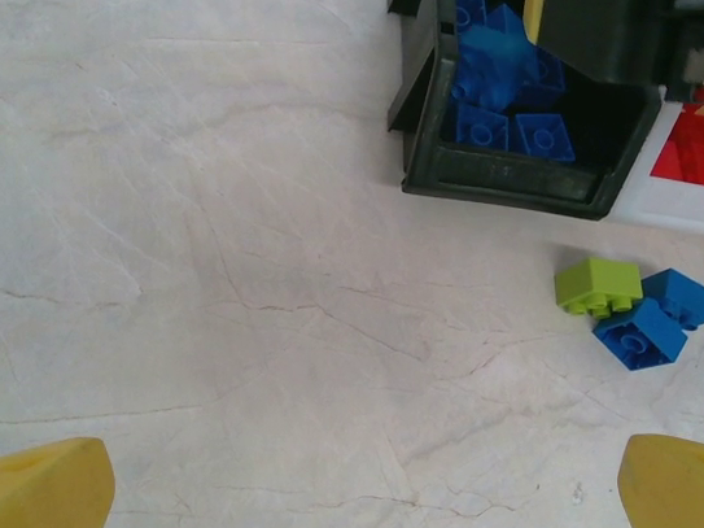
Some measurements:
Operator: Pixel x=145, y=231: less than 340 millimeters from camera? (yes/no)
Robot: yes
Operator: What's the straight distance from pixel x=311, y=384 over to pixel x=164, y=305? Tell me briefly.
Robot: Around 78 millimeters.
Operator: Estimate the distance between the camera and pixel x=311, y=384. Answer in a sentence.
Robot: The camera is 239 millimeters from pixel x=311, y=384.
Operator: I'd like the distance from the camera to pixel x=615, y=201. Tell me briefly.
Robot: Depth: 274 millimeters.
Operator: how far between pixel x=434, y=209 and pixel x=700, y=335
Tell me briefly.
Robot: About 185 millimeters.
Operator: Which of these is closer to the viewer: pixel x=576, y=195 or pixel x=164, y=305? Answer in a sentence.
Robot: Pixel x=164, y=305 is in front.
Operator: does pixel x=700, y=335 sit further than 530 millimeters away from the lens
(yes/no)
Robot: no
